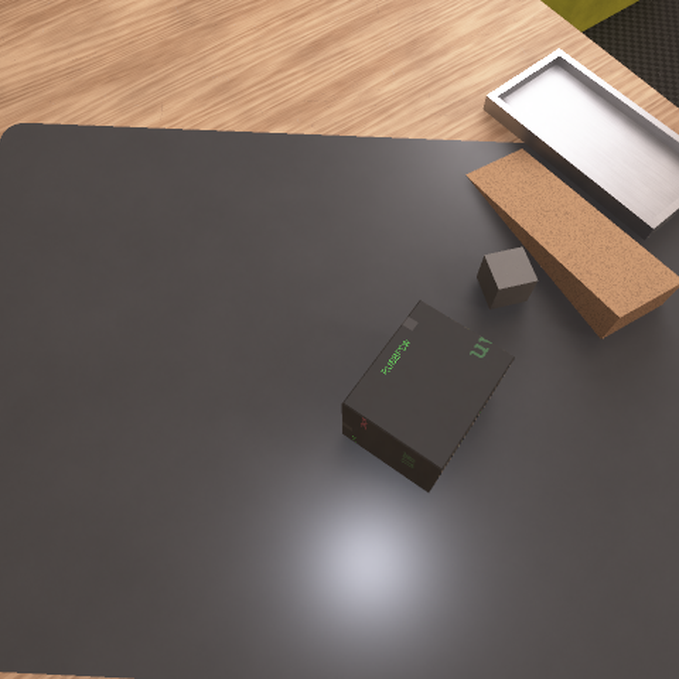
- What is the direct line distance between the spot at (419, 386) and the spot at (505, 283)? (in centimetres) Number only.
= 10.5
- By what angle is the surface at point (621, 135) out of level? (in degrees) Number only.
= 0
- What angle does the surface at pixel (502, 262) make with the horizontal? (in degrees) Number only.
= 0
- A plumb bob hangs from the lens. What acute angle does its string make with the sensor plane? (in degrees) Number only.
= 64
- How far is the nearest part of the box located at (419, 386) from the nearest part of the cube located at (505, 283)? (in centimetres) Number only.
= 5.0
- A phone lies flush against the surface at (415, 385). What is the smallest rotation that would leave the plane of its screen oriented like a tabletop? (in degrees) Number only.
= 0
